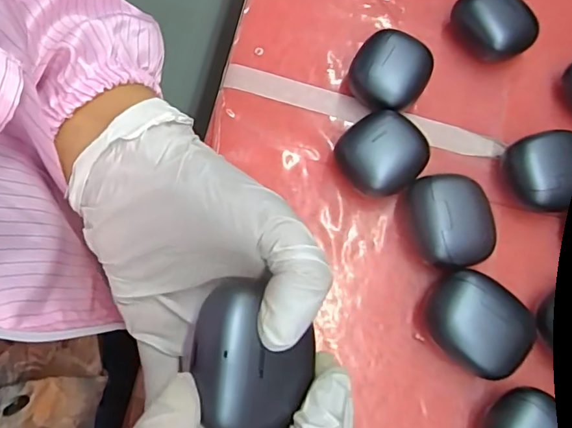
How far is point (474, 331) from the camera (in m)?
0.26
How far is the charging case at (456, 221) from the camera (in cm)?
30.0
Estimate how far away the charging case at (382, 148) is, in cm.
31.5
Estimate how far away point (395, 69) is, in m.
0.32
